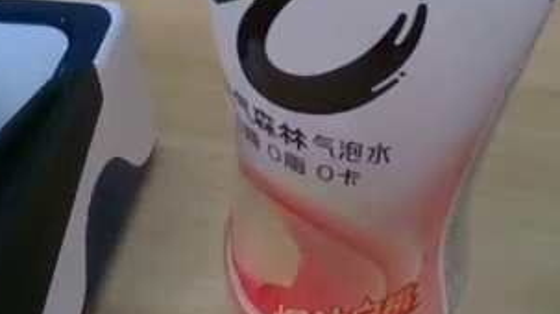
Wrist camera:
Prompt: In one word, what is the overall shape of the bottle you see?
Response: Cylindrical

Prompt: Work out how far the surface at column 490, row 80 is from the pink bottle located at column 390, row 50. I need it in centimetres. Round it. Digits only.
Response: 2

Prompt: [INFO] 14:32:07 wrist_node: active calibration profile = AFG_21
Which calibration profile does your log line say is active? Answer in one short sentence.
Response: The active calibration profile is AFG_21.

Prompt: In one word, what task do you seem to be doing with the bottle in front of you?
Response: Grasping

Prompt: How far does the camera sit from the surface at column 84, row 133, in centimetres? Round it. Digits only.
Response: 11

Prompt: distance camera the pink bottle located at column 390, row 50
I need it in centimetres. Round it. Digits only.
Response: 9

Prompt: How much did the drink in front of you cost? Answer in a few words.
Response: I can't tell its price.

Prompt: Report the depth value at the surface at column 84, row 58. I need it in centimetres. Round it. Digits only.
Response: 20

